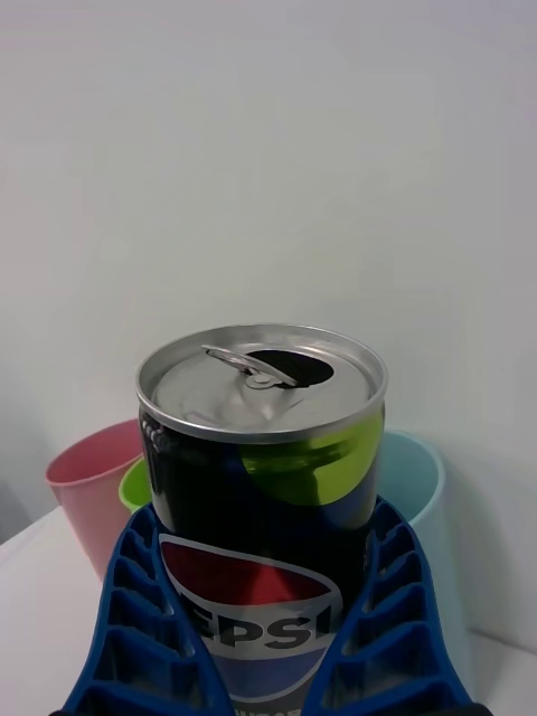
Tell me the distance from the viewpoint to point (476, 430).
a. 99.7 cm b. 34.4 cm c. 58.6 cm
b.
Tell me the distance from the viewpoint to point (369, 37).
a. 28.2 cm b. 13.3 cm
a.
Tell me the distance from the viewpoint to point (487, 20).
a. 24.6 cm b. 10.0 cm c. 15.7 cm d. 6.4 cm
a.
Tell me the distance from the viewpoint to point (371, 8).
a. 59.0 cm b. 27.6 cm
b.
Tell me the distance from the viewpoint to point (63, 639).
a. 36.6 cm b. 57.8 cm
b.
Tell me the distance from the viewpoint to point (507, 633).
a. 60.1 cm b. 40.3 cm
b.
